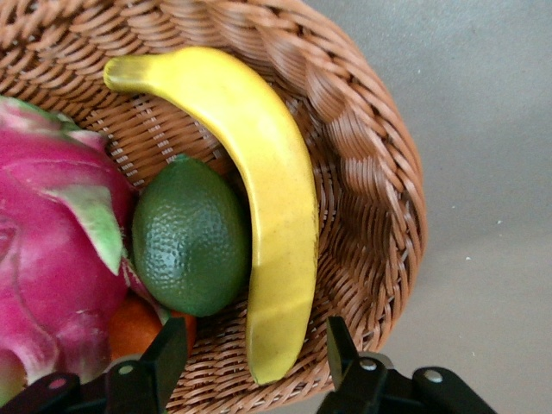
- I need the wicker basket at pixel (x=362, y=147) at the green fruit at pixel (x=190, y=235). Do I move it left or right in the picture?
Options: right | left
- left
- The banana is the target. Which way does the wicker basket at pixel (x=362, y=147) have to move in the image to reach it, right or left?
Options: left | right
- left
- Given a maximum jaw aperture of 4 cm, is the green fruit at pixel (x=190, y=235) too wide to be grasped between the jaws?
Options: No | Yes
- Yes
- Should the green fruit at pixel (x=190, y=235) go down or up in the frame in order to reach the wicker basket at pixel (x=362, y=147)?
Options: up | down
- up
